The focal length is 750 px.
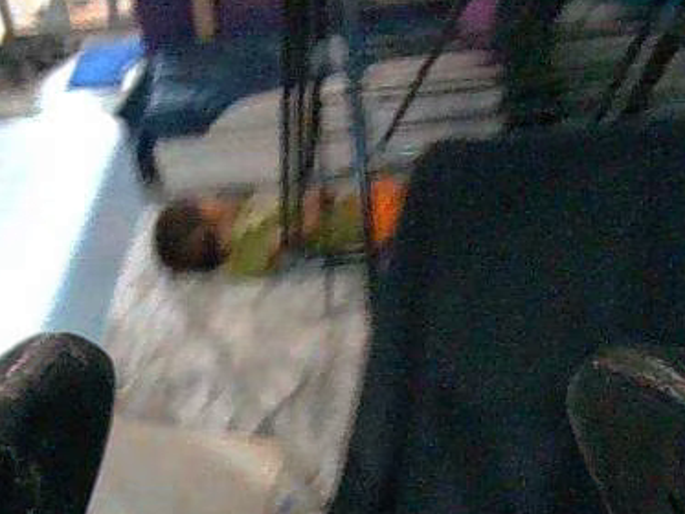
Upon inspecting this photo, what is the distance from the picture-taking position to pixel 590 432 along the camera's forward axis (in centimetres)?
9.7

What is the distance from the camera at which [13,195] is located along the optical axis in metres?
0.36

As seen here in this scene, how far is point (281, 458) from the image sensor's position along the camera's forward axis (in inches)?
42.50

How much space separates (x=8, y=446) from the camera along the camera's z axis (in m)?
0.07

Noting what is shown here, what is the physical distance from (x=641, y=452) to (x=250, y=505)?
99.6cm

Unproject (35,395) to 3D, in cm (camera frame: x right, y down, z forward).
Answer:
(-3.2, 1.4, 7.5)

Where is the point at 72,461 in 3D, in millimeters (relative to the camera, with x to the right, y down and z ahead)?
(-31, 23, 82)

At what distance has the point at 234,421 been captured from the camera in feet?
3.76

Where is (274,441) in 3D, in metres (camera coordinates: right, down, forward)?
(-0.103, 0.278, 1.109)

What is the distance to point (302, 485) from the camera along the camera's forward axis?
103.6cm

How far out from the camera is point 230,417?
3.787 feet

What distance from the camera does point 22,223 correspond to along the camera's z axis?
33.4 centimetres

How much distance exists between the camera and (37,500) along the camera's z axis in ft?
0.24
